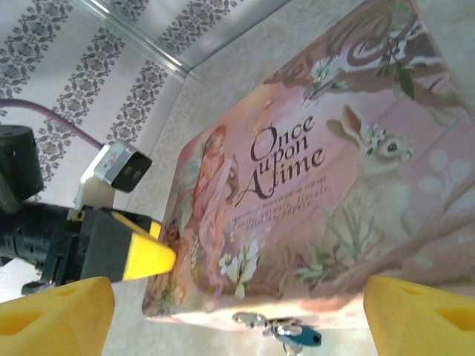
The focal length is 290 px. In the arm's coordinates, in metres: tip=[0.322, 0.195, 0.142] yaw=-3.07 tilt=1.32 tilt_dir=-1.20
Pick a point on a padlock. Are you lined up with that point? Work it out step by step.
Padlock: at (300, 337)
Spot straight below the gripper: (332, 322)
Error right in the image ≈ -0.061 m
Error up in the image ≈ 0.014 m (as if seen from straight overhead; perspective puts the point's pixel below the landing spot)
Image right, in the arm's axes = (cos(yaw), sin(yaw)) = (cos(-3.07), sin(-3.07)) = (-0.997, -0.072)
Image up, in the arm's axes = (-sin(yaw), cos(yaw)) = (0.072, -0.997)
Move = error right · image right + error up · image up = -0.061 · (-0.997, -0.072) + 0.014 · (0.072, -0.997) = (0.062, -0.010) m
Goal = tip + move = (0.322, 0.195) + (0.062, -0.010) = (0.384, 0.185) m
Length of the move = √(0.062² + (-0.010)²) = 0.063 m
Lined up (within 0.02 m)? 0.063 ≥ 0.02, so no
